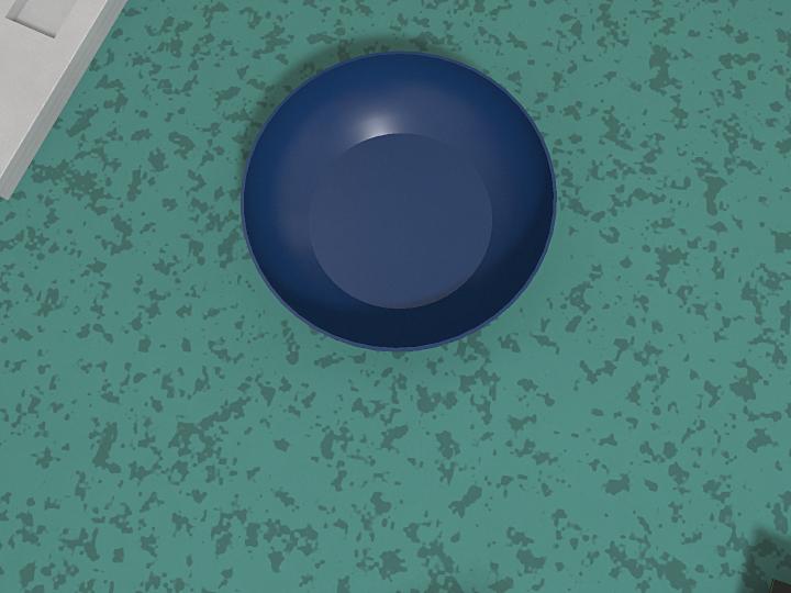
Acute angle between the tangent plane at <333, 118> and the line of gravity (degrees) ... 43
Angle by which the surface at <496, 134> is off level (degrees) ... 49
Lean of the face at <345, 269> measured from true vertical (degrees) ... 90
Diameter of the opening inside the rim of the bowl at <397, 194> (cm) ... 12
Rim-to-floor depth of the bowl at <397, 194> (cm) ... 3
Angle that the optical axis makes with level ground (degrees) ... 77
